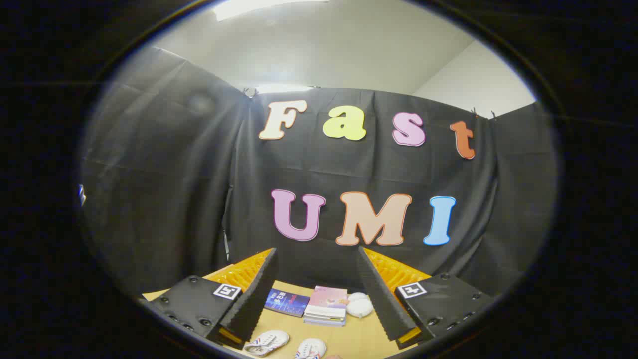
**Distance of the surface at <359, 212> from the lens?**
75.2 cm

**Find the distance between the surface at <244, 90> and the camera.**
96.6 cm

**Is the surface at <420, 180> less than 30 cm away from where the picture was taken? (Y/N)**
N

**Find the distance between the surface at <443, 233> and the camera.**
63.9 cm

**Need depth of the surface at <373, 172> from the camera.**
76.3 cm

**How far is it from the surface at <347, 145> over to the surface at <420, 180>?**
42.2 cm

